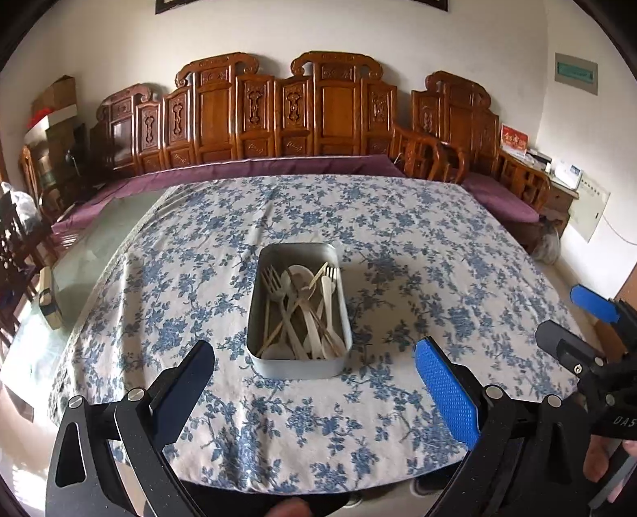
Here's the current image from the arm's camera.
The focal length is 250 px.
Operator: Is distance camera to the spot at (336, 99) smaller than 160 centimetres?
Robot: yes
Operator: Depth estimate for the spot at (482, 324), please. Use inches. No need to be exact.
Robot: 14 inches
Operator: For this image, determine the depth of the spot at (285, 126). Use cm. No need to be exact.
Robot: 126 centimetres
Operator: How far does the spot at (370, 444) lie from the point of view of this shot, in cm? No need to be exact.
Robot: 22 centimetres
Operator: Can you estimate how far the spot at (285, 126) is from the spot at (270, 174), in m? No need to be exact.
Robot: 0.40 metres
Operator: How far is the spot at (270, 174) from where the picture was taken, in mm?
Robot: 1089 millimetres
